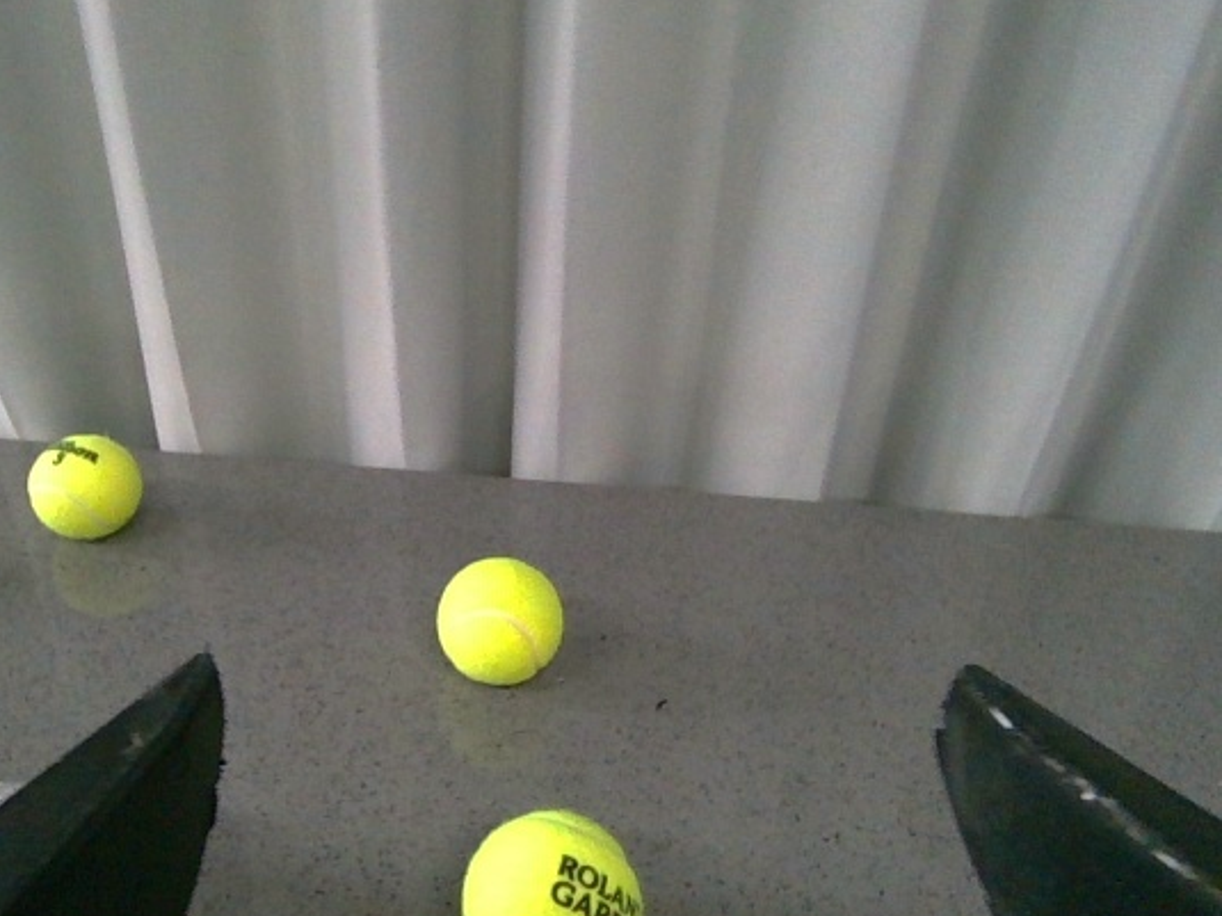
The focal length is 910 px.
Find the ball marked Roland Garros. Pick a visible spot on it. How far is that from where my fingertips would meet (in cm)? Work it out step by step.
Where the fingertips would meet: at (563, 686), depth ≈ 10.0 cm
Ball marked Roland Garros: at (553, 908), depth ≈ 30.6 cm
Forward = object depth - fingertip depth = 30.6 - 10.0 = 20.6 cm
Right of the fingertips ≈ 1.3 cm
Down from the fingertips ≈ 12.1 cm
Straight-line distance = √(forward² + right² + down²) = √(20.6² + 1.3² + 12.1²) = 23.9 cm
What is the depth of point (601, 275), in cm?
60.8
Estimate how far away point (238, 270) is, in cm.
65.5
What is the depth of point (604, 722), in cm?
47.3
